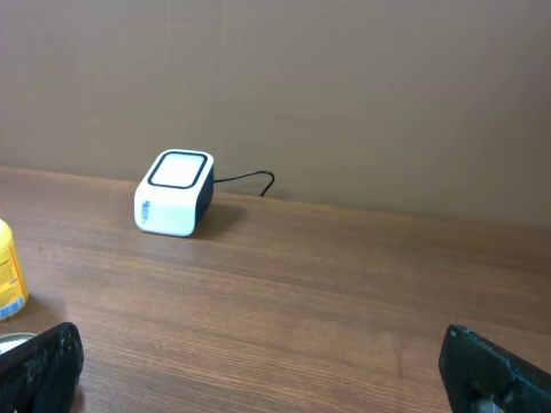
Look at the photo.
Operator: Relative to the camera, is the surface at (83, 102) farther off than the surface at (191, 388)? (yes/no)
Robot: Yes
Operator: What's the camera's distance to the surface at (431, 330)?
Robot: Approximately 37.6 centimetres.
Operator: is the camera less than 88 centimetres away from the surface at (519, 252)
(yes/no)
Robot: Yes
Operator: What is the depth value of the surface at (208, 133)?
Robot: Estimated at 64.0 centimetres.
